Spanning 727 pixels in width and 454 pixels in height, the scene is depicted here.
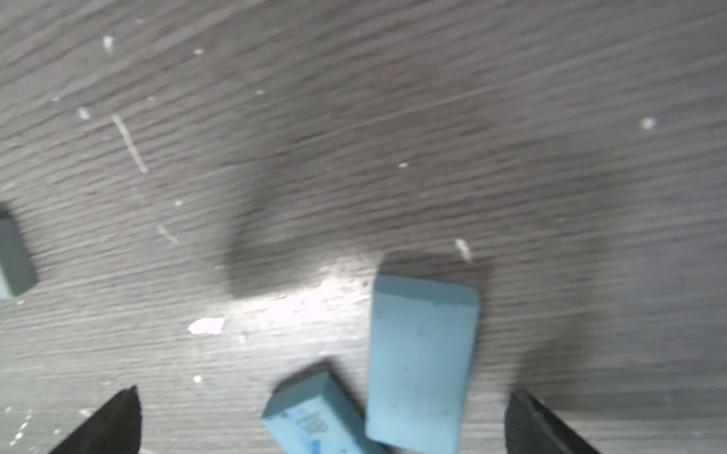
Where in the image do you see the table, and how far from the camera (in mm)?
[565,31], 72 mm

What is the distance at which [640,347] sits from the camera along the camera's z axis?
9.4 centimetres

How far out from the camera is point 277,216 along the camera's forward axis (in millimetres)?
99

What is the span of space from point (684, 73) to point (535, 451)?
7.4 cm

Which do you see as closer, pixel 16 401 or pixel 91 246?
pixel 91 246

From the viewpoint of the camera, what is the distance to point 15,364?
0.149 meters

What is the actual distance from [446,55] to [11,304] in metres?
0.174

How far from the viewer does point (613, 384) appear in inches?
3.89

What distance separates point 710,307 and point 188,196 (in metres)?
0.126

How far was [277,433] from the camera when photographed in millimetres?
116

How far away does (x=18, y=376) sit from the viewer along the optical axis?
15.2 centimetres

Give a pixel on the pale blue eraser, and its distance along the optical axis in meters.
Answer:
[421,366], 0.099 meters

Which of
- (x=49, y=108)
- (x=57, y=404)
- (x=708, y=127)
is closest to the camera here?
(x=708, y=127)

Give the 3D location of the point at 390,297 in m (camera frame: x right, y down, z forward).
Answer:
(0.006, 0.016, 0.095)

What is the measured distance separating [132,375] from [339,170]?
11.1 centimetres

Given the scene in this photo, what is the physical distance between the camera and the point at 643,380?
3.82 inches

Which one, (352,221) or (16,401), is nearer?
(352,221)

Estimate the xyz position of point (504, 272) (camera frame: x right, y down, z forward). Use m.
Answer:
(0.033, 0.010, 0.094)

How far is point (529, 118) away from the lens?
0.261 ft
